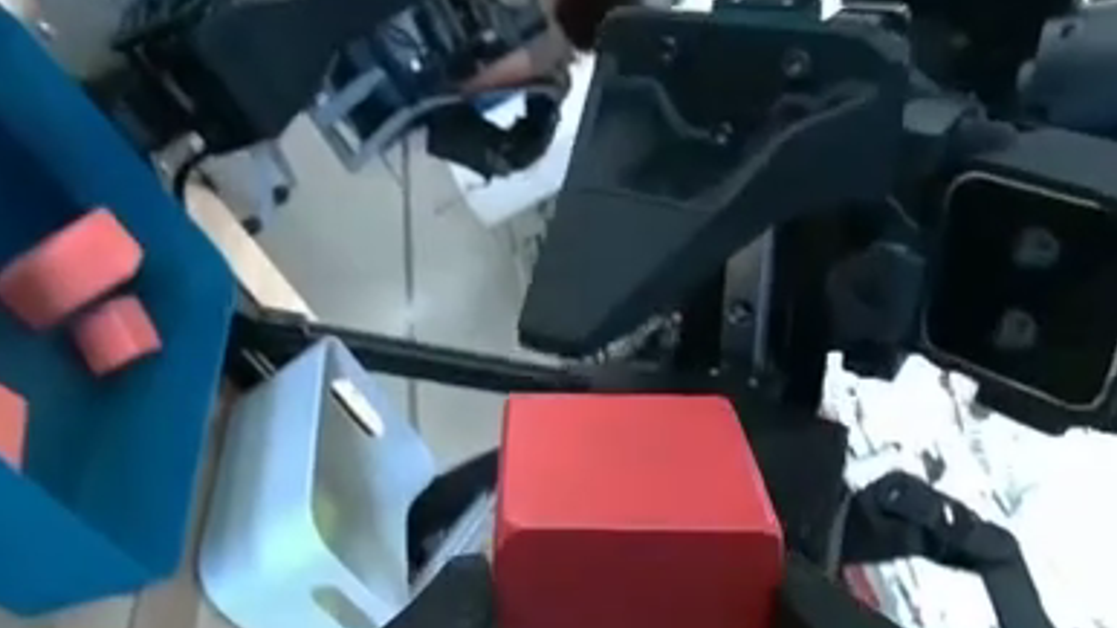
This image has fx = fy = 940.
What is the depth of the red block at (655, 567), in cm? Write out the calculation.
True size ≈ 2.8 cm
Endpoints: (495, 565), (779, 570)
Apparent size = √((779 - 495)² + (570 - 565)²) = 284 px
Depth = focal length · true size / apparent size = 940 · 2.8 / 284 = 9.3 cm
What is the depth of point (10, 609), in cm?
38.4
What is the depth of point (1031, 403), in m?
0.212
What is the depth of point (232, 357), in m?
0.643
